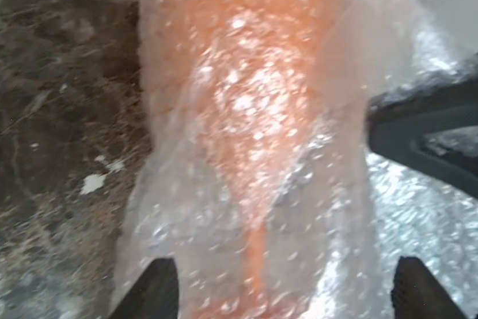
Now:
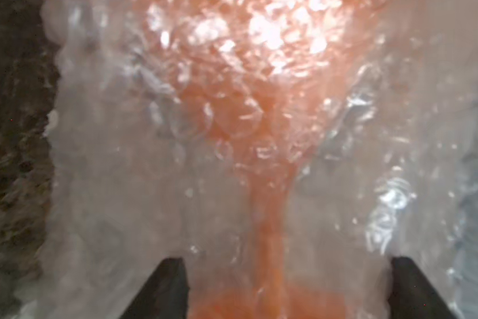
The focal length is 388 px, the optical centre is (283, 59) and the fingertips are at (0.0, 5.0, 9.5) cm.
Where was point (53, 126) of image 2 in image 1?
[92, 186]
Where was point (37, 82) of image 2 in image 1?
[79, 157]
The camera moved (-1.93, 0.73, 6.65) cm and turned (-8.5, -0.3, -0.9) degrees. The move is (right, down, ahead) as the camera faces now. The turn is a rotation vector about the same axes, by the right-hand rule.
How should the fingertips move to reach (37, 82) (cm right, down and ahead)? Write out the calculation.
Same point in image 1: (79, 157)
Lens distortion: small
Corrected for the turn = (79, 157) rotated by (8.5, 0.3, 0.9) degrees = (86, 94)
Parallax in x = 86 - 37 = 49 px
Pixels from centre = 86 - 283 = -197 px
Depth = (focal length · move right - pixels from centre · move ahead) / parallax = (388 · (-1.93) - (-197) · 6.65) / 49 = (-748.84 - (-1310.05)) / 49 = 561.21 / 49 = 11.5 cm
Right of the camera = (x - centre x) · depth / focal length = (37 - 283) · 11.5 / 388 = -7.3 cm
Down from the camera = (y - centre y) · depth / focal length = (82 - 59) · 11.5 / 388 = 0.7 cm
From the fingertips = (right, down, depth) - fingertips = (-7.3, 0.7, 11.5) - (0.0, 5.0, 9.5) = (-7.3, -4.3, 2.0) cm
If I closed now, would that point be between the fingertips? no
